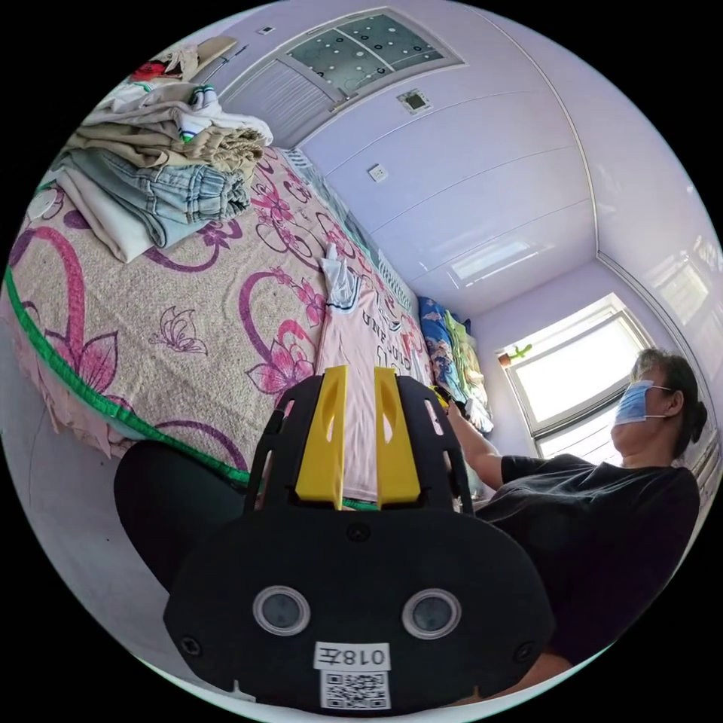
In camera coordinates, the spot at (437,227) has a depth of 1.3 m.
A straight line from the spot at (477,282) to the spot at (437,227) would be 0.7 m long.
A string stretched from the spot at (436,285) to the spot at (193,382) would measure 1.9 m.
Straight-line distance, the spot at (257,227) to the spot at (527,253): 2.1 m.
